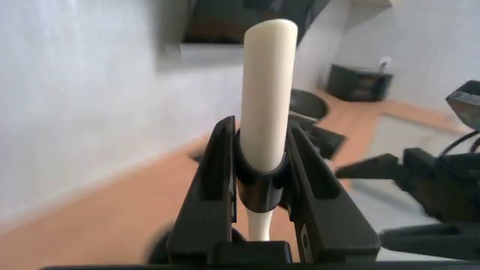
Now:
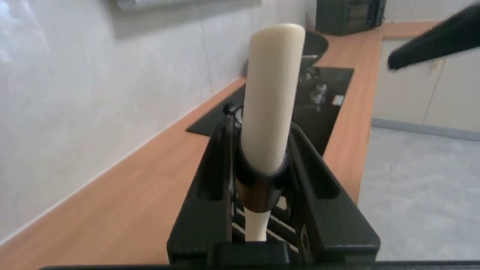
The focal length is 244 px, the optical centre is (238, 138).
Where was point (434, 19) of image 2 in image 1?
[430, 108]
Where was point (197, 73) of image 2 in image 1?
[212, 109]
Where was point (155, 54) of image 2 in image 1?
[182, 89]
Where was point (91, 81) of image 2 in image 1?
[127, 103]
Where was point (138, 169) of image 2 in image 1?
[142, 181]
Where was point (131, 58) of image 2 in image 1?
[163, 89]
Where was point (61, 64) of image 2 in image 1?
[109, 87]
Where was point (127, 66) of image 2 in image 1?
[157, 95]
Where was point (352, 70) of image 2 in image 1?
[346, 138]
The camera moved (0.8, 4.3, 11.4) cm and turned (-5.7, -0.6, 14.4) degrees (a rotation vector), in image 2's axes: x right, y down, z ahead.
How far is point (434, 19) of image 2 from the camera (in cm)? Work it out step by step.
In image 1: (430, 108)
Lens distortion: too large to triangulate
Depth by eye ≈ 142.8 cm
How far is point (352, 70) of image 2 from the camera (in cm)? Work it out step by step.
In image 1: (346, 138)
Lens distortion: small
Without the rotation = (346, 138) rotated by (5.7, 0.6, -14.4) degrees = (344, 86)
Parallax in y = 86 − 70 = 16 px
Pixels from centre = 86 − 138 = -52 px
Depth = (focal length × move down − pixels from centre × move ahead) ÷ parallax = (244 × 4.3 − (-52) × 11.4) ÷ 16 = (1049.2 − (-592.8)) ÷ 16 = 1642 ÷ 16 = 102.6 cm
